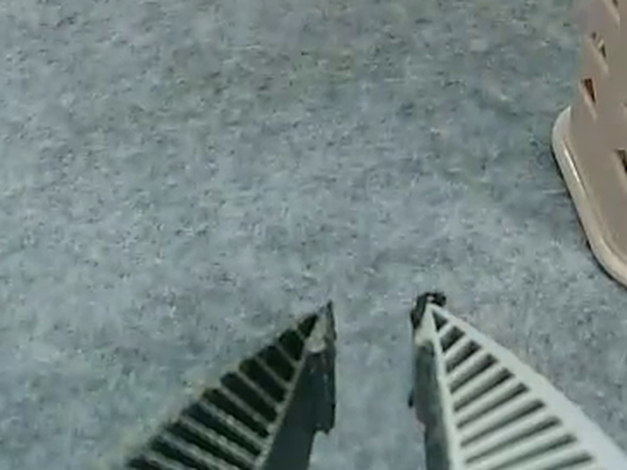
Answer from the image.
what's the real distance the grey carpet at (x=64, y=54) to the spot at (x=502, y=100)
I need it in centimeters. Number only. 15.7
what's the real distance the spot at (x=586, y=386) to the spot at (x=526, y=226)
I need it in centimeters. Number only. 4.9
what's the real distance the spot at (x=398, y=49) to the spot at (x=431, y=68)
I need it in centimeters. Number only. 1.5
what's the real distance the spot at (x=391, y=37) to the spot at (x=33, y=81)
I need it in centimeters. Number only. 12.7
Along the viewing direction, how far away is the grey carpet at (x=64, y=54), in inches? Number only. 11.2
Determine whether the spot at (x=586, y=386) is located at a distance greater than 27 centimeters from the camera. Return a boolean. False
